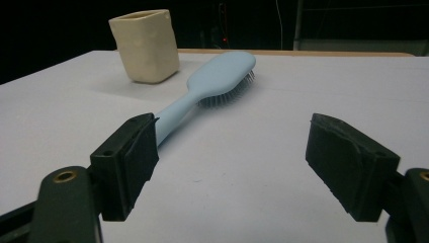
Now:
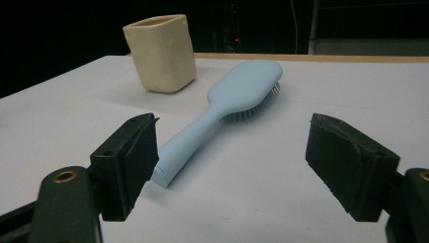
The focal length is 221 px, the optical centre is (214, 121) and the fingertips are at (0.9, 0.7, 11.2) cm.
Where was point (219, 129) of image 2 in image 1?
[197, 112]
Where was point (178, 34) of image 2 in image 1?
[161, 28]
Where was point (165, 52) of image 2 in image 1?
[149, 44]
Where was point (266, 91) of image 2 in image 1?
[240, 78]
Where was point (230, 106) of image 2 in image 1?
[206, 91]
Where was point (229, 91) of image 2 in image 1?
[206, 78]
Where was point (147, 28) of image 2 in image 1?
[131, 21]
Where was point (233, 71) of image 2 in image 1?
[211, 61]
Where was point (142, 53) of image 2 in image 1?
[126, 44]
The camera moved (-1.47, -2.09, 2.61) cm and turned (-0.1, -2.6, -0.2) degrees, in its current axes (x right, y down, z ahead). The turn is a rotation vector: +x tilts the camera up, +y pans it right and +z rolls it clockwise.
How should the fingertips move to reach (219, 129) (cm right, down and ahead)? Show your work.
In image 1: (197, 112)
Lens distortion: small
Corrected for the turn = (197, 112) rotated by (0.1, 2.6, 0.2) degrees = (207, 112)
Disparity in y = 112 - 129 = -17 px
Pixels from centre = 112 - 121 = -9 px
Depth = (focal length × move down - pixels from centre × move ahead) / disparity = (221 × (-2.09) - (-9) × 2.61) / (-17) = (-461.89 - (-23.49)) / (-17) = -438.4 / (-17) = 25.8 cm
Right of the camera = (x - centre x) × depth / focal length = (219 - 214) × 25.8 / 221 = 0.6 cm
Down from the camera = (y - centre y) × depth / focal length = (129 - 121) × 25.8 / 221 = 0.9 cm
From the fingertips = (right, down, depth) - fingertips = (0.6, 0.9, 25.8) - (0.9, 0.7, 11.2) = (-0.3, 0.2, 14.6) cm
Would the fingertips close on that exact spot? no
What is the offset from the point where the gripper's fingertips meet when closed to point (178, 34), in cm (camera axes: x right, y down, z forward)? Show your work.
In image 1: (161, 28)
Lens distortion: small
Corrected for the turn = (161, 28) rotated by (0.1, 2.6, 0.2) degrees = (172, 28)
Disparity in x = 172 - 178 = -6 px, too small to triangulate
Depth by eye ≈ 32.8 cm
Right of the camera = (x - centre x) × depth / focal length = (178 - 214) × 32.8 / 221 = -5.3 cm
Down from the camera = (y - centre y) × depth / focal length = (34 - 121) × 32.8 / 221 = -12.9 cm
From the fingertips = (right, down, depth) - fingertips = (-5.3, -12.9, 32.8) - (0.9, 0.7, 11.2) = (-6.2, -13.6, 21.6) cm
Would the fingertips close on that exact spot? no
